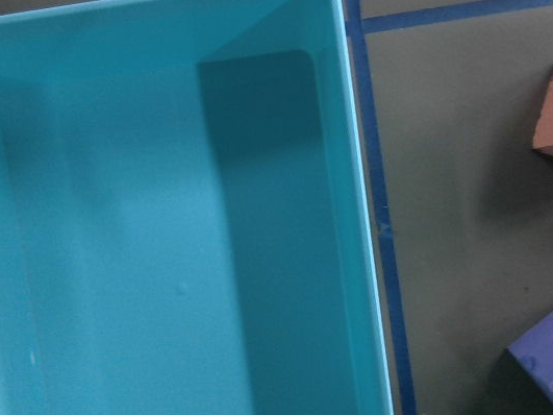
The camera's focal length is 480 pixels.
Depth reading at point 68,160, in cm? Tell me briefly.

Estimated at 34.4 cm.

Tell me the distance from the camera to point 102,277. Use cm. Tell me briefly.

Roughly 34.8 cm.

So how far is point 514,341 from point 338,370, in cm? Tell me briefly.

Somewhere around 12.2 cm.

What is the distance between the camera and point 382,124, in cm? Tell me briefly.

Estimated at 32.9 cm.

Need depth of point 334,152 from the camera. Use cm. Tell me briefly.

About 30.8 cm.

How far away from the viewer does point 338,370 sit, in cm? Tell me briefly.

Maybe 34.1 cm.

